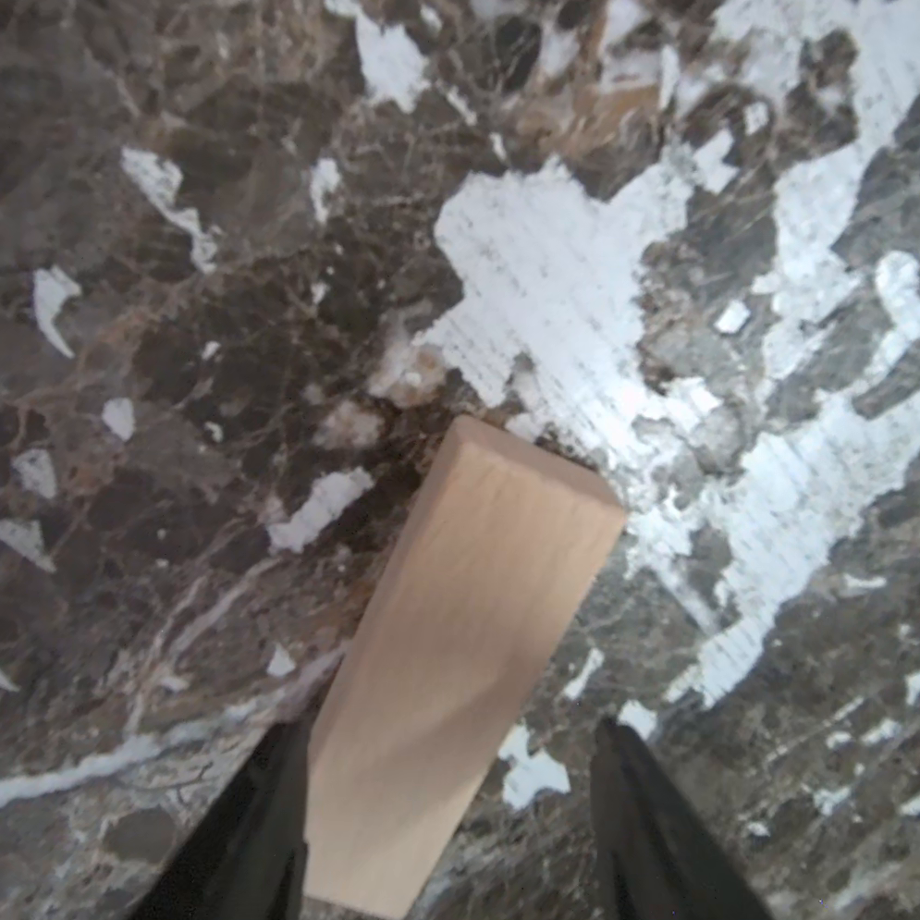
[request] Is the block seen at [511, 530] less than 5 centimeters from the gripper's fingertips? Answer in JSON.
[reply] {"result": true}
